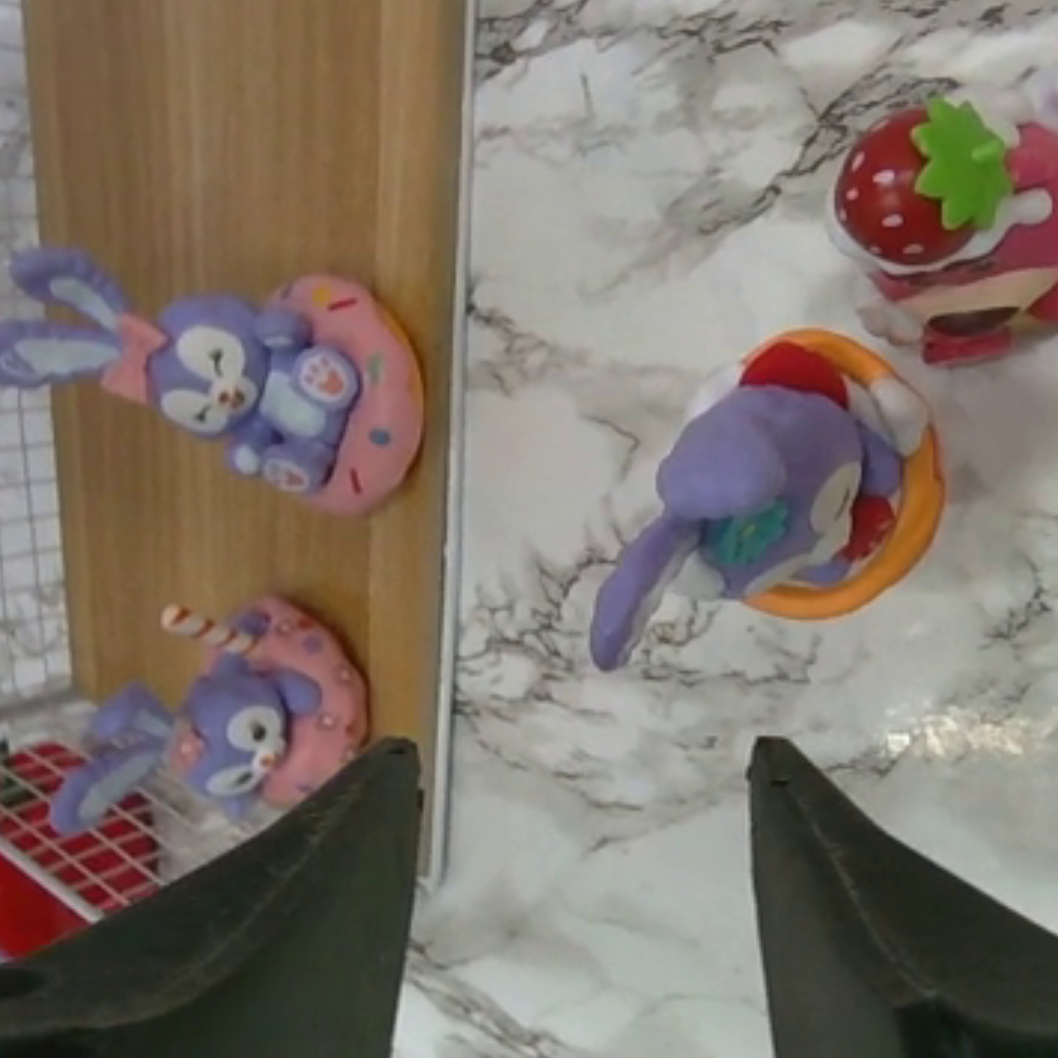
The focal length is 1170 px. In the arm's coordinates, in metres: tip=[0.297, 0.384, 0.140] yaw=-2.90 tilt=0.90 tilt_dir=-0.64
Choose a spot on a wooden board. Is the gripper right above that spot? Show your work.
Wooden board: pixel (242, 58)
Spot straight below the gripper: (968, 606)
Gap right in the image ≈ -0.201 m
Gap up in the image ≈ 0.132 m
Image right, in the arm's axes = (cos(yaw), sin(yaw)) = (cos(-2.90), sin(-2.90)) = (-0.971, -0.239)
Image up, in the arm's axes = (-sin(yaw), cos(yaw)) = (0.239, -0.971)
Move = gap right * image right + gap up * image up = -0.201 * (-0.971, -0.239) + 0.132 * (0.239, -0.971) = (0.227, -0.080) m
Target = tip + move = (0.297, 0.384) + (0.227, -0.080) = (0.524, 0.304) m
Distance to move = sqrt(0.227^2 + (-0.080)^2) = 0.241 m
Lined up (within 0.02 m)? 0.241 >= 0.02, so no
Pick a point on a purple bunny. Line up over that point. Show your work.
Purple bunny: pixel (764, 475)
Spot straight below the gripper: (968, 606)
Gap right in the image ≈ 0.005 m, after correcting for the viewing angle (in raw pixels, the point is left of the landing spot)
Gap up in the image ≈ 0.035 m
Image right, in the arm's axes = (cos(yaw), sin(yaw)) = (cos(-2.90), sin(-2.90)) = (-0.971, -0.239)
Image up, in the arm's axes = (-sin(yaw), cos(yaw)) = (0.239, -0.971)
Move = gap right * image right + gap up * image up = 0.005 * (-0.971, -0.239) + 0.035 * (0.239, -0.971) = (0.004, -0.035) m
Target = tip + move = (0.297, 0.384) + (0.004, -0.035) = (0.301, 0.349) m
Distance to move = sqrt(0.004^2 + (-0.035)^2) = 0.035 m
Lined up before moving (within 0.02 m)? 0.035 >= 0.02, so no
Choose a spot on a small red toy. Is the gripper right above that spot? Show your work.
Small red toy: pixel (108, 862)
Spot straight below the gripper: (968, 606)
Gap right in the image ≈ -0.318 m
Gap up in the image ≈ -0.134 m
Image right, in the arm's axes = (cos(yaw), sin(yaw)) = (cos(-2.90), sin(-2.90)) = (-0.971, -0.239)
Image up, in the arm's axes = (-sin(yaw), cos(yaw)) = (0.239, -0.971)
Move = gap right * image right + gap up * image up = -0.318 * (-0.971, -0.239) + (-0.134) * (0.239, -0.971) = (0.277, 0.206) m
Target = tip + move = (0.297, 0.384) + (0.277, 0.206) = (0.574, 0.590) m
Distance to move = sqrt(0.277^2 + 0.206^2) = 0.345 m
Lined up (within 0.02 m)? 0.345 >= 0.02, so no
